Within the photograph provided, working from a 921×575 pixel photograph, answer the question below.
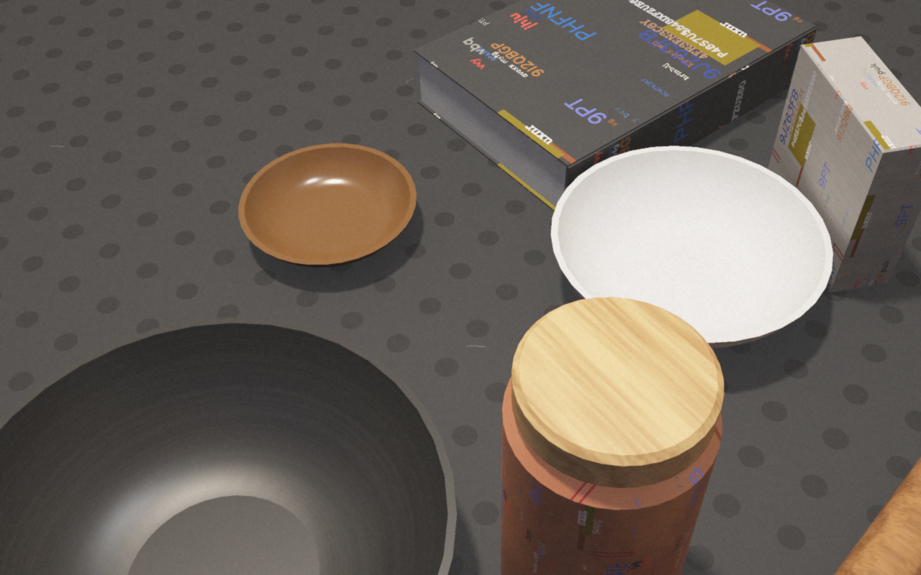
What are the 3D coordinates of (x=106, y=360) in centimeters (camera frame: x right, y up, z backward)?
(-13.7, -2.8, -37.9)

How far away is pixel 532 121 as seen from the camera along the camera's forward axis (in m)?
0.49

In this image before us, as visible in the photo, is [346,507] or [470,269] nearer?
[346,507]

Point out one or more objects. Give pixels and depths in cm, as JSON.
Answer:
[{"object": "jar", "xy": [607, 440], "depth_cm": 25.5}, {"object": "bowl", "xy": [327, 205], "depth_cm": 50.0}]

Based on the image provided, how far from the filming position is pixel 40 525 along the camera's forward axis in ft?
1.19

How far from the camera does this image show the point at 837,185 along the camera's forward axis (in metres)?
0.43

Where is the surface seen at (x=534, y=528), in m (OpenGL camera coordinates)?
(0.022, -0.072, -0.291)

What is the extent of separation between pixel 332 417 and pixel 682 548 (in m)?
0.15

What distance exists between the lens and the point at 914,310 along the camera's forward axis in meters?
0.45

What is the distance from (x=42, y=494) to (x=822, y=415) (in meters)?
0.31

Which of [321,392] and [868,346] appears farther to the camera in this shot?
[868,346]

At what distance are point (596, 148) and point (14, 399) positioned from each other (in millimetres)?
290

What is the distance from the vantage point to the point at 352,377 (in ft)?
1.25

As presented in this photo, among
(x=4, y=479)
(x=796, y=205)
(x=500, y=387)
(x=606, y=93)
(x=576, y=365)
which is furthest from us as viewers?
(x=606, y=93)

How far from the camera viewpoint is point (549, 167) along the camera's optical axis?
1.594 feet

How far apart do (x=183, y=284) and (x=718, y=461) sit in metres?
0.26

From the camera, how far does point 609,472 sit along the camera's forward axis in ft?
0.84

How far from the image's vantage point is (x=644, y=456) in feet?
0.83
